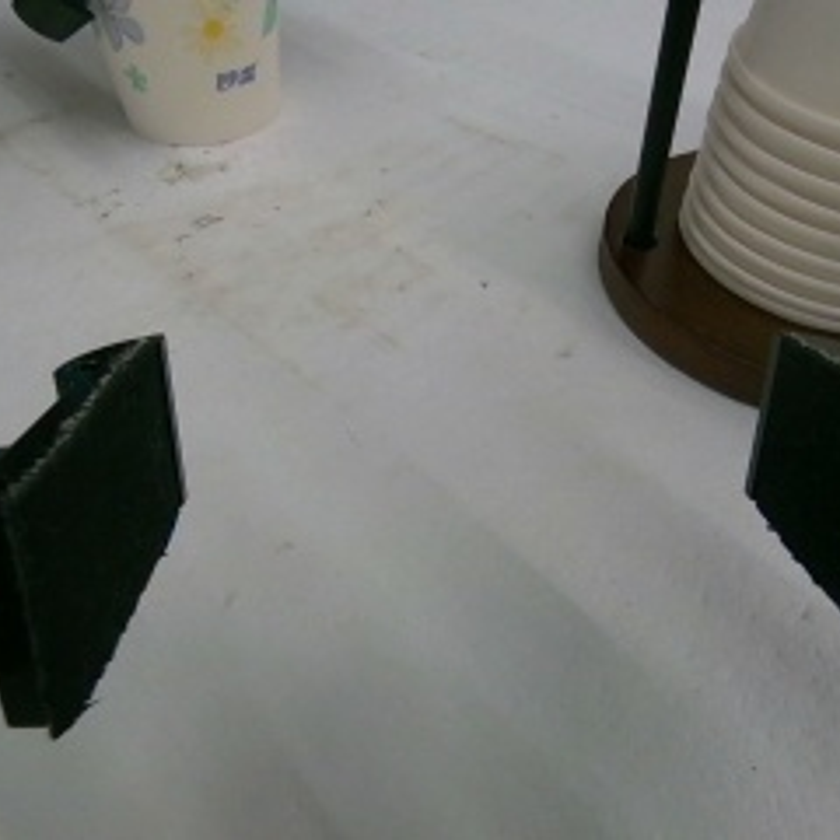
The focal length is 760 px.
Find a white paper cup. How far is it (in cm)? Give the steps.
Position in the image: (187, 47)
Edge pixels: (113, 73), (278, 73)
Span in the image = 278 − 113 = 165 px
Actual span ≈ 5.1 cm
Depth = focal length × actual span / span in the image = 760 × 5.1 / 165 = 23.5 cm
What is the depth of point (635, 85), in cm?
28.4
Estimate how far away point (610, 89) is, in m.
0.283
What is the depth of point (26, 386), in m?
0.173
